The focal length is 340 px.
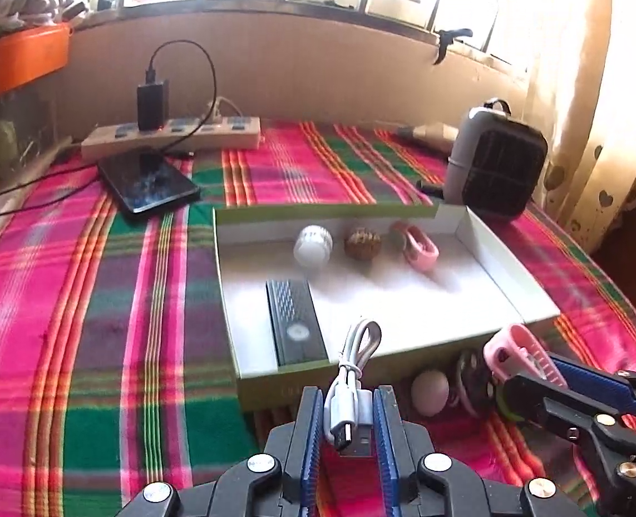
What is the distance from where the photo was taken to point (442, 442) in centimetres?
16.4

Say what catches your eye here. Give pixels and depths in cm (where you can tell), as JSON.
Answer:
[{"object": "tray", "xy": [507, 287], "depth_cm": 27.4}, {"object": "bundled white cable", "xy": [351, 385]}]

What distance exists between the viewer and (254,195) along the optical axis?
34.0 cm

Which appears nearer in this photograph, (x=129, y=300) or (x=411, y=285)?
(x=129, y=300)

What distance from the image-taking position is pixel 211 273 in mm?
244

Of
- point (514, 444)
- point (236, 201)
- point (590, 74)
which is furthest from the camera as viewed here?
point (590, 74)

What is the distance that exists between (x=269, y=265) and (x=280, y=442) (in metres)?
0.18

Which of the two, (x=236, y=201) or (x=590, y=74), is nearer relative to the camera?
(x=236, y=201)

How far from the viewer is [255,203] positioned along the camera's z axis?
327 millimetres

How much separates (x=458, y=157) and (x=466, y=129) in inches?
1.32

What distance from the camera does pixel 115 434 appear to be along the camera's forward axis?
141mm

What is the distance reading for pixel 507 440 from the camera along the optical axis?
16.6 cm

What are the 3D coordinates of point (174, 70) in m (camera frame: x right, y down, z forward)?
(-0.244, -0.324, 0.483)

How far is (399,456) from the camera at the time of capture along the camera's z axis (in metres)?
0.07

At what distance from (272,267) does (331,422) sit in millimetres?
164

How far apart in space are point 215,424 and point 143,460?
4.4cm

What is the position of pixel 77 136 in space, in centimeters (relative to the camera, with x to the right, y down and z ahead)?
(-42.7, -23.5, 47.4)

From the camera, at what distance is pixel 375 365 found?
170 mm
